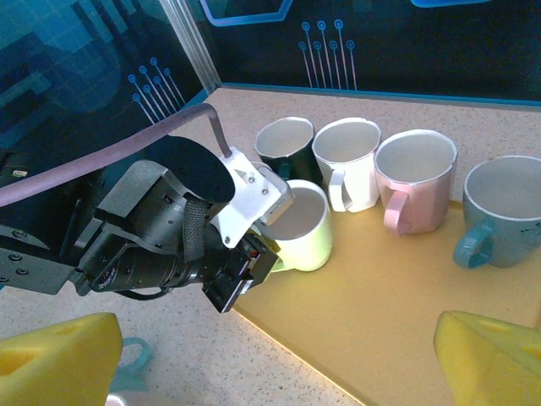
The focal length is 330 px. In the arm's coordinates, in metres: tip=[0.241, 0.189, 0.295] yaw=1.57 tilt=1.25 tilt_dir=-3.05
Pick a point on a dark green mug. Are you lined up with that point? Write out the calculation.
Dark green mug: at (283, 144)
Going straight down, the gripper lands: below the picture
Gap right in the picture ≈ -0.038 m
Gap up in the picture ≈ 0.347 m
Picture right, in the arm's axes = (cos(yaw), sin(yaw)) = (cos(1.57), sin(1.57)) = (0.001, 1.000)
Picture up, in the arm's axes = (-sin(yaw), cos(yaw)) = (-1.000, 0.001)
Move = gap right × picture right + gap up × picture up = -0.038 × (0.001, 1.000) + 0.347 × (-1.000, 0.001) = (-0.347, -0.038) m
Target = tip + move = (0.241, 0.189) + (-0.347, -0.038) = (-0.106, 0.151) m
Distance to move = √((-0.347)² + (-0.038)²) = 0.349 m
Lined up (within 0.02 m)? 0.349 ≥ 0.02, so no
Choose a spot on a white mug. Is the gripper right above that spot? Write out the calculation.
White mug: at (348, 159)
Going straight down, the gripper lands: below the picture
Gap right in the picture ≈ 0.042 m
Gap up in the picture ≈ 0.290 m
Picture right, in the arm's axes = (cos(yaw), sin(yaw)) = (cos(1.57), sin(1.57)) = (0.001, 1.000)
Picture up, in the arm's axes = (-sin(yaw), cos(yaw)) = (-1.000, 0.001)
Move = gap right × picture right + gap up × picture up = 0.042 × (0.001, 1.000) + 0.290 × (-1.000, 0.001) = (-0.290, 0.042) m
Target = tip + move = (0.241, 0.189) + (-0.290, 0.042) = (-0.049, 0.231) m
Distance to move = √((-0.290)² + 0.042²) = 0.293 m
Lined up (within 0.02 m)? 0.293 ≥ 0.02, so no
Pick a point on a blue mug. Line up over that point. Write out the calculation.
Blue mug: at (503, 211)
Going straight down, the gripper lands: below the picture
Gap right in the picture ≈ 0.167 m
Gap up in the picture ≈ 0.173 m
Picture right, in the arm's axes = (cos(yaw), sin(yaw)) = (cos(1.57), sin(1.57)) = (0.001, 1.000)
Picture up, in the arm's axes = (-sin(yaw), cos(yaw)) = (-1.000, 0.001)
Move = gap right × picture right + gap up × picture up = 0.167 × (0.001, 1.000) + 0.173 × (-1.000, 0.001) = (-0.173, 0.167) m
Target = tip + move = (0.241, 0.189) + (-0.173, 0.167) = (0.068, 0.356) m
Distance to move = √((-0.173)² + 0.167²) = 0.240 m
Lined up already (within 0.02 m)? 0.240 ≥ 0.02, so no
